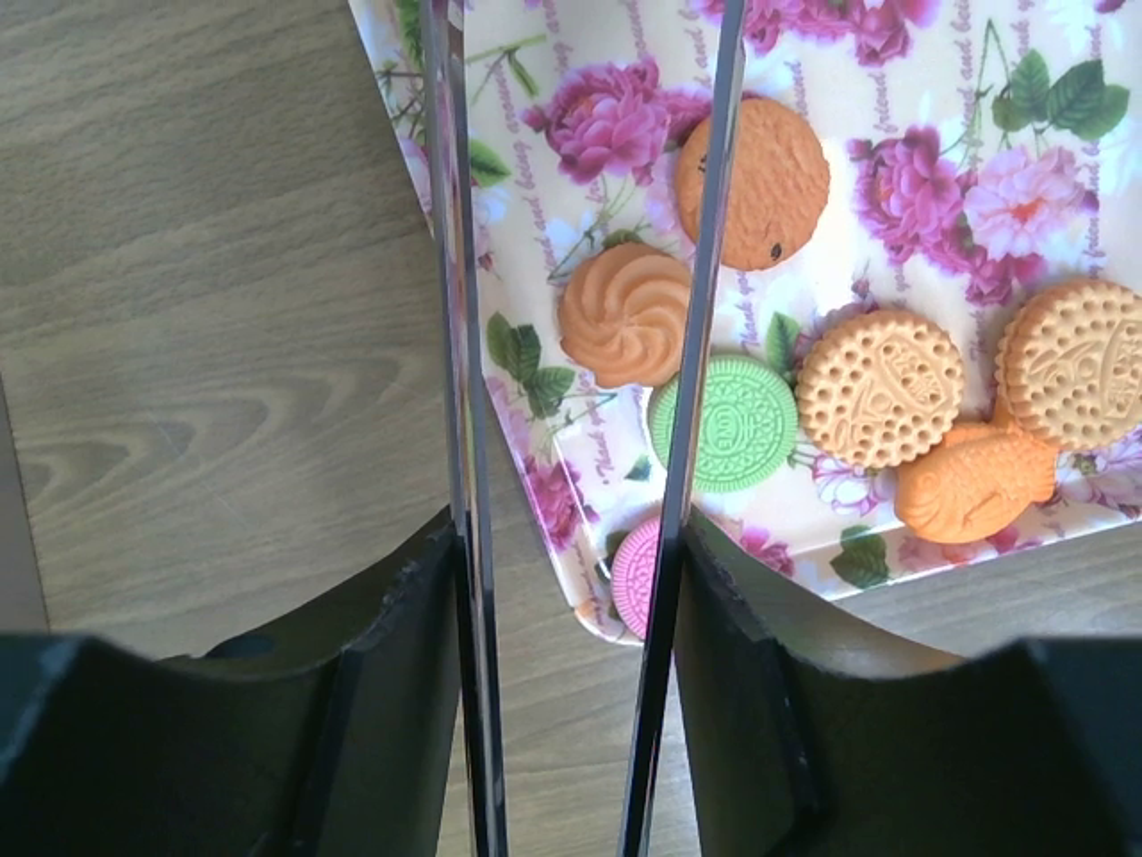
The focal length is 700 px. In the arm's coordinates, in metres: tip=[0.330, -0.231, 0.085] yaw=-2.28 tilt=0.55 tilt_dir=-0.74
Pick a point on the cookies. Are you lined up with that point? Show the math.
Cookies: at (625, 315)
Going straight down, the gripper lands at: (567, 416)
Gap right in the picture ~ 0.016 m
Gap up in the picture ~ 0.034 m
Picture right, in the arm's axes = (cos(yaw), sin(yaw)) = (cos(-2.28), sin(-2.28)) = (-0.651, -0.759)
Picture up, in the arm's axes = (-sin(yaw), cos(yaw)) = (0.759, -0.651)
Move = gap right * picture right + gap up * picture up = 0.016 * (-0.651, -0.759) + 0.034 * (0.759, -0.651) = (0.015, -0.034) m
Goal = tip + move = (0.330, -0.231) + (0.015, -0.034) = (0.345, -0.265) m
Distance to move = sqrt(0.015**2 + (-0.034)**2) = 0.037 m
Lined up (within 0.02 m)? 0.037 >= 0.02, so no
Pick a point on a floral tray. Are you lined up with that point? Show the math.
Floral tray: at (607, 108)
Going straight down, the gripper lands at: (567, 416)
Gap right in the picture ~ 0.012 m
Gap up in the picture ~ 0.087 m
Picture right, in the arm's axes = (cos(yaw), sin(yaw)) = (cos(-2.28), sin(-2.28)) = (-0.651, -0.759)
Picture up, in the arm's axes = (-sin(yaw), cos(yaw)) = (0.759, -0.651)
Move = gap right * picture right + gap up * picture up = 0.012 * (-0.651, -0.759) + 0.087 * (0.759, -0.651) = (0.058, -0.066) m
Goal = tip + move = (0.330, -0.231) + (0.058, -0.066) = (0.388, -0.297) m
Distance to move = sqrt(0.058**2 + (-0.066)**2) = 0.088 m
Lined up (within 0.02 m)? 0.088 >= 0.02, so no
